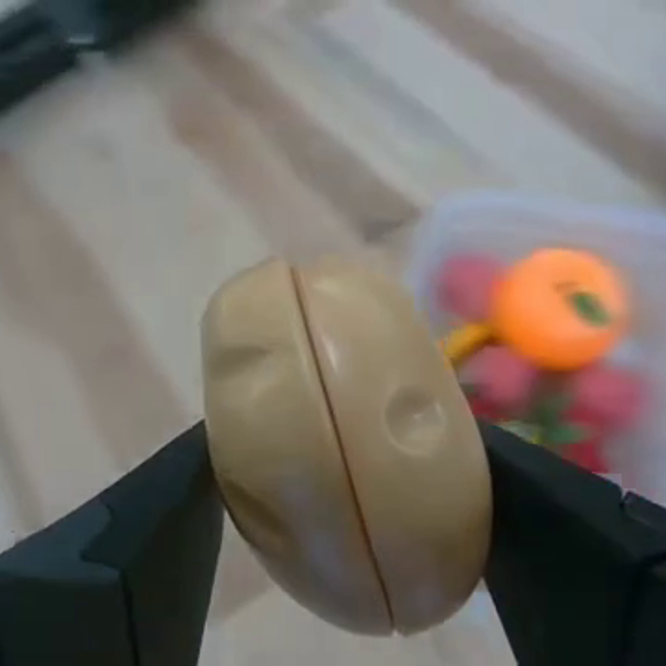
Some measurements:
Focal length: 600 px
[request] If motion from the strawberry seen at column 472, row 271's position to the tan toy potato's position continued one more equal step, would it end up to the left or right of the tan toy potato?
[reply] left
[request] To help someone find the tan toy potato, should I tell them to look right of the strawberry seen at column 472, row 271 in the image?
[reply] no
[request] Would the strawberry seen at column 472, row 271 need a longer hook than the tan toy potato to pull it in to the camera?
[reply] yes
[request] Cutting away the image from the bottom up, is the tan toy potato gone before the strawberry seen at column 472, row 271?
[reply] yes
